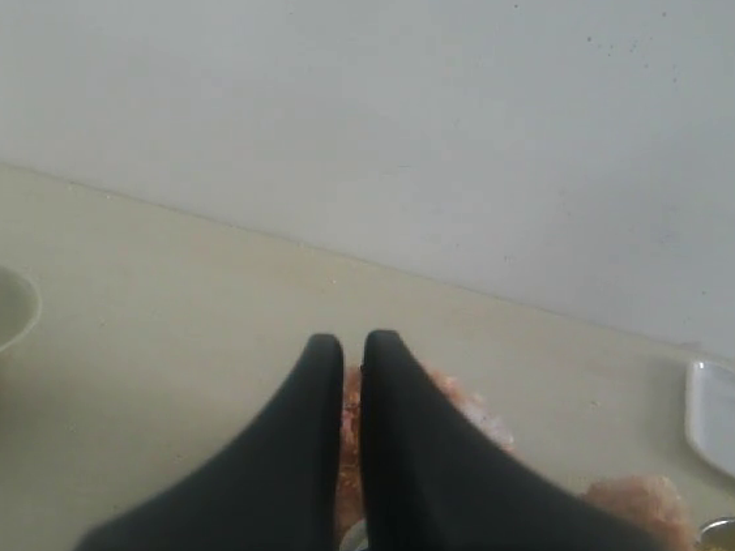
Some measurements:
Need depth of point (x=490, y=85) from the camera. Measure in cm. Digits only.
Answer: 63
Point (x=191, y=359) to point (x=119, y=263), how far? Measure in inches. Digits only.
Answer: 6
